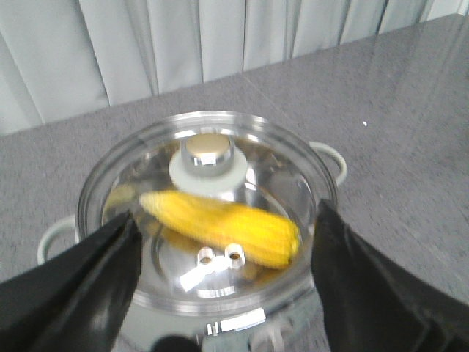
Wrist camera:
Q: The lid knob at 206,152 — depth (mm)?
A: About 295 millimetres.
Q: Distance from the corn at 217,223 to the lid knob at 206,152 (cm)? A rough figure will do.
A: Around 10 centimetres.
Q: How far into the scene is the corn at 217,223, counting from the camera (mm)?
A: The corn at 217,223 sits about 365 millimetres away.
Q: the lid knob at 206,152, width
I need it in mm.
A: Looks like 42 millimetres.
